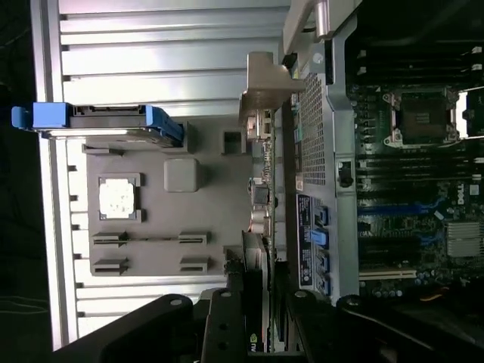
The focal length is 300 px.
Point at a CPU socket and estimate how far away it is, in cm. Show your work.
Pixel: (422, 113)
Opposite edges: (391, 119), (455, 118)
Apparent span = √((455 - 391)² + (119 - 118)²) = 64 px
Actual span ≈ 8.0 cm
Distance = focal length · actual span / apparent span = 300 · 8.0 / 64 = 37.5 cm
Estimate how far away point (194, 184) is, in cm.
25.3
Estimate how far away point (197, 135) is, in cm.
39.1
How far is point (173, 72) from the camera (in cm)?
39.3
